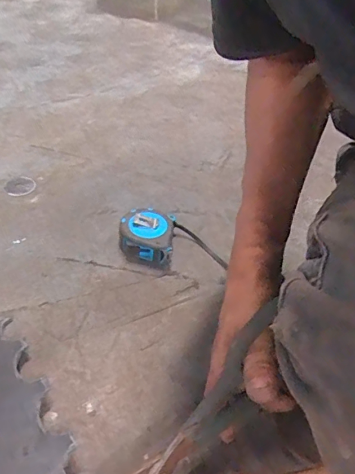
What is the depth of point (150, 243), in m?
0.597
